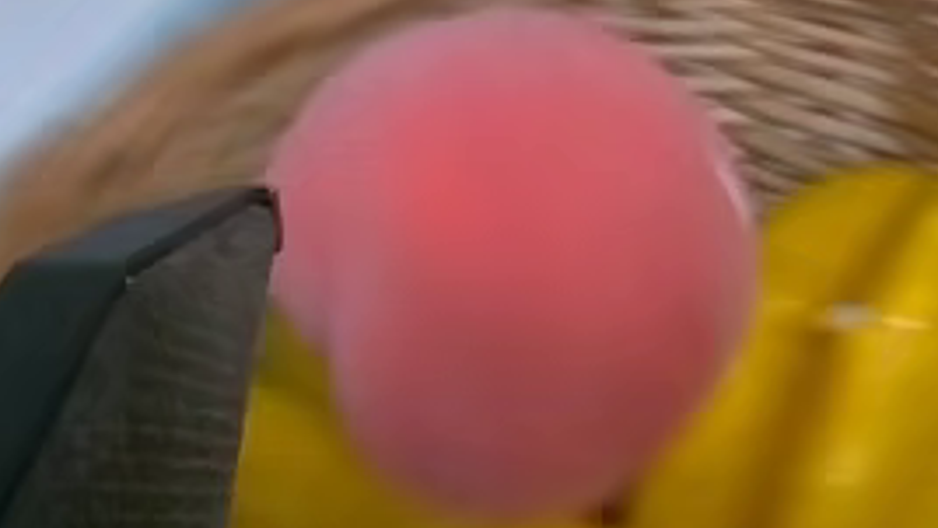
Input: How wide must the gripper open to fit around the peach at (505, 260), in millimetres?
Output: ~60 mm
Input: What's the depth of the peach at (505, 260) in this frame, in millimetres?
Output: ~171 mm
